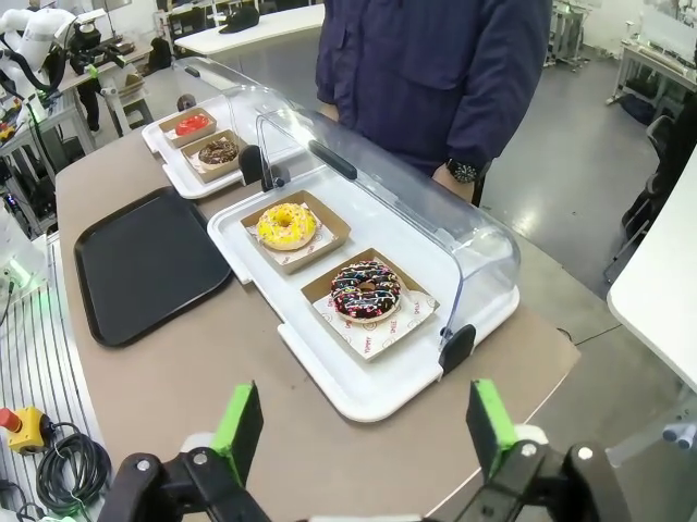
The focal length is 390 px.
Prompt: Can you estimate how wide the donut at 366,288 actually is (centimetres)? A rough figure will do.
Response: 9 cm

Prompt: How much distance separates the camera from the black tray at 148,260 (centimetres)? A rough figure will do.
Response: 63 cm

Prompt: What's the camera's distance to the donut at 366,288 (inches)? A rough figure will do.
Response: 21 in

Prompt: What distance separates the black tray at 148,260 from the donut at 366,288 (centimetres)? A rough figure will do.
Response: 39 cm

